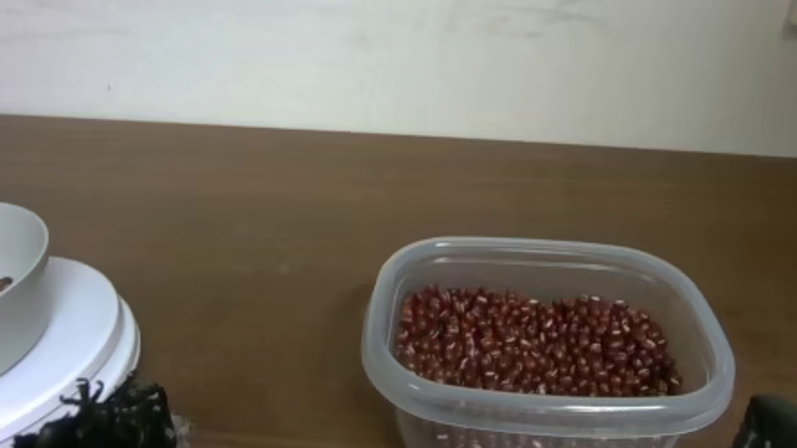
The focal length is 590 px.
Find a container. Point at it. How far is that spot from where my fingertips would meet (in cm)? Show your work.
Where the fingertips would meet: pixel (459, 419), depth: about 9.5 cm
Container: pixel (499, 438), depth: about 24.2 cm
Ahead = object depth - fingertip depth = 24.2 - 9.5 = 14.7 cm
Right of the fingertips: about 1.6 cm
Down from the fingertips: about 6.2 cm
Total distance = sqrt(ahead^2 + right^2 + down^2) = sqrt(14.7^2 + 1.6^2 + 6.2^2) = 16.0 cm
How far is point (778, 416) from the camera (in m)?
0.085
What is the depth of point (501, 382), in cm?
27.3
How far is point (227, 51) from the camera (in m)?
0.582
